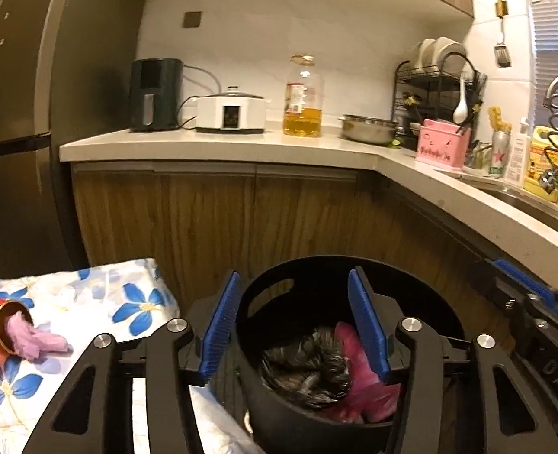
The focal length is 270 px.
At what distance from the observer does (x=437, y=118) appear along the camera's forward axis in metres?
0.858

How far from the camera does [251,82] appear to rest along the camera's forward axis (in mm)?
1068

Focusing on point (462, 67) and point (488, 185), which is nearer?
point (488, 185)

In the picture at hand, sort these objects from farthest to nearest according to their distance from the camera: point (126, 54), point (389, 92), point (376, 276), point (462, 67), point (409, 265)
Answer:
point (389, 92)
point (126, 54)
point (462, 67)
point (409, 265)
point (376, 276)

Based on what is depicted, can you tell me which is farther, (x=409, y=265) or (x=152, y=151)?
(x=152, y=151)

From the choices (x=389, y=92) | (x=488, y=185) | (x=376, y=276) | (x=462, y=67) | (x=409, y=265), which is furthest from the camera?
(x=389, y=92)

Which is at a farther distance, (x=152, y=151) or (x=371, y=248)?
(x=371, y=248)

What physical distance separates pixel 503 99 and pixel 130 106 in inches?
57.86

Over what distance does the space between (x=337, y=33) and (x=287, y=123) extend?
1.894ft

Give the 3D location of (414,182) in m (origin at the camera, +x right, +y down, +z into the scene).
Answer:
(0.288, -0.093, 0.504)

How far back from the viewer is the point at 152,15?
2.814 feet

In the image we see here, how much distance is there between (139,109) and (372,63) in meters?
1.092

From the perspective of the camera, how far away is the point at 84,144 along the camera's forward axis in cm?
59.9

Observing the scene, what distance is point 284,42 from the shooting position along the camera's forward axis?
1003mm

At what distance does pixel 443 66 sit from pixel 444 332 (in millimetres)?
1000

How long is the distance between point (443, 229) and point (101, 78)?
1185mm

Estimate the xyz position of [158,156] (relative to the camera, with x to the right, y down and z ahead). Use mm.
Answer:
(-326, -184, 639)

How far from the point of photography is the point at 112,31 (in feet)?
2.169

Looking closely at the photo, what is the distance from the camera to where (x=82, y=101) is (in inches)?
25.11

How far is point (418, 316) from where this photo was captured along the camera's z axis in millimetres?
268

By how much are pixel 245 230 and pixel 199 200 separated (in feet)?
0.522

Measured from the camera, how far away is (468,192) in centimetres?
35.6

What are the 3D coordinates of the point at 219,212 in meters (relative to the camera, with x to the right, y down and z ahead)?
(-0.167, -0.041, 0.733)
